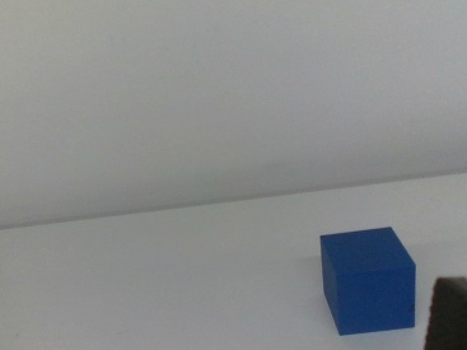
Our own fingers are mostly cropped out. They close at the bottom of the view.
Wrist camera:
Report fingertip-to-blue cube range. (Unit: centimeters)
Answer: 27.7
